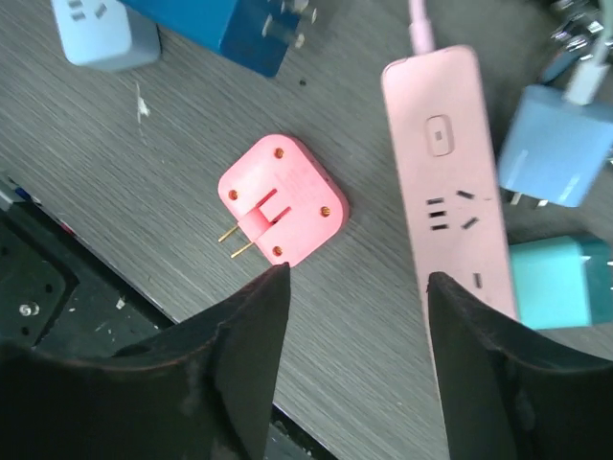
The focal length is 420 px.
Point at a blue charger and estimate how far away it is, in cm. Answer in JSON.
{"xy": [559, 144], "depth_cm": 17.6}
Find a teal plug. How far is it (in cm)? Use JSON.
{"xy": [560, 283], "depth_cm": 19.4}
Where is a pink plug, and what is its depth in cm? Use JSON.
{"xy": [281, 199], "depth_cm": 22.5}
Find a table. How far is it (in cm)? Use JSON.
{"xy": [102, 144], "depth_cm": 26.0}
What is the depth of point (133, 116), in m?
0.253
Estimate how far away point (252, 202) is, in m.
0.229
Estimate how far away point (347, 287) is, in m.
0.243
